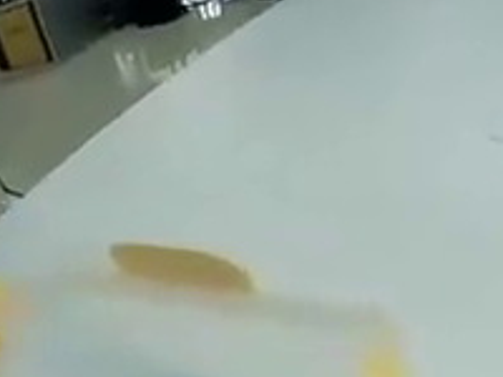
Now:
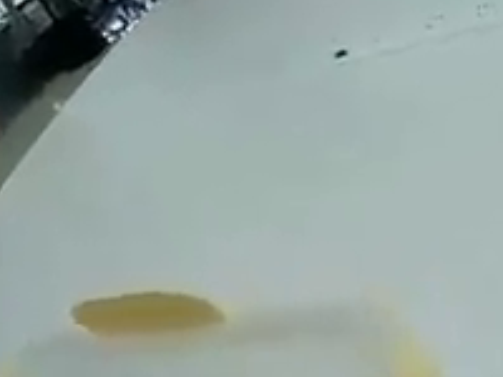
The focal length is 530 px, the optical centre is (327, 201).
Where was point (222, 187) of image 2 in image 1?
[429, 236]
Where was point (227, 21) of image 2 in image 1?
[394, 45]
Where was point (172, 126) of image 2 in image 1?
[346, 142]
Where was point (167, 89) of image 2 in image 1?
[329, 96]
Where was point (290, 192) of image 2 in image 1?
out of view
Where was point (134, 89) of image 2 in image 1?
[282, 81]
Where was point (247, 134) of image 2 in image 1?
[451, 184]
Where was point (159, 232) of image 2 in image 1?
[350, 263]
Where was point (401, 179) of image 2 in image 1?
out of view
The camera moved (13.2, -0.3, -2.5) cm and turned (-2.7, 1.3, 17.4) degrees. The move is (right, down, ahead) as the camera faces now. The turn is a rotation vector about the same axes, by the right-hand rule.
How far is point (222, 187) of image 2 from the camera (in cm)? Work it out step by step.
Same point in image 1: (429, 236)
Lens distortion: small
Corrected for the turn = (429, 236) rotated by (2.7, -1.3, -17.4) degrees = (419, 181)
Parallax in x = 419 - 222 = 197 px
Pixels from centre = 419 - 327 = 92 px
Depth = (focal length * move right - pixels from centre * move ahead) / parallax = (530 * 13.2 - 92 * (-2.5)) / 197 = (6996 - (-230)) / 197 = 7226 / 197 = 36.7 cm
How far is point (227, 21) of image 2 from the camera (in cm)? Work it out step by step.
Same point in image 1: (394, 45)
Lens distortion: too large to triangulate
Estimated depth ~ 65.3 cm
